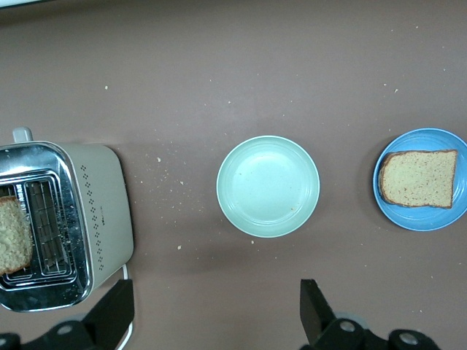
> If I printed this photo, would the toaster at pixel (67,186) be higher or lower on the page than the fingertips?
Higher.
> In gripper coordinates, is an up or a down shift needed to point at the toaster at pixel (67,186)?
Up.
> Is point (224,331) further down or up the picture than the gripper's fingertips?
Down.
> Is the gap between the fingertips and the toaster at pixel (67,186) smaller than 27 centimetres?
No.
